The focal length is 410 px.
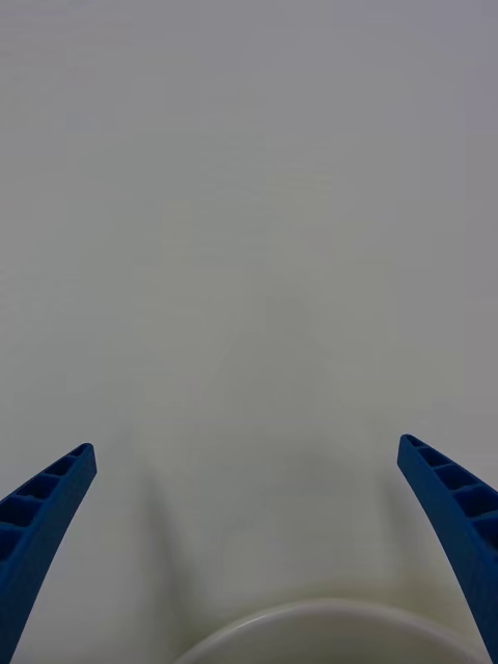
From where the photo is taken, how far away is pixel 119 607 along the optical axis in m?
0.208

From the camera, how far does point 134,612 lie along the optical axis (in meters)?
0.207

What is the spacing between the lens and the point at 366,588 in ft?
0.676

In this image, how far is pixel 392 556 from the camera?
21.0 centimetres

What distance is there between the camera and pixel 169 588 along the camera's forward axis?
209mm

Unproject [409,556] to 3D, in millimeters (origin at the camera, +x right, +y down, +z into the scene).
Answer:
(84, 117, 210)

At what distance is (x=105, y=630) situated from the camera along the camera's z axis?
20.6 centimetres

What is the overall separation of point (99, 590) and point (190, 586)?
48 millimetres

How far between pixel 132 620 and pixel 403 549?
0.474ft

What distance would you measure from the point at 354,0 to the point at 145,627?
0.389 metres

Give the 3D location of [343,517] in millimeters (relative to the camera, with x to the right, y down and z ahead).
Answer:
(51, 97, 213)

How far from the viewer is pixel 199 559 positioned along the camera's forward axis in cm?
21.1

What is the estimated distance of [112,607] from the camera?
208 mm

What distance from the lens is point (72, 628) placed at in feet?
0.678

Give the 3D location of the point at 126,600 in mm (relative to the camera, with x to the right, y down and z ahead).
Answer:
(-63, 138, 208)
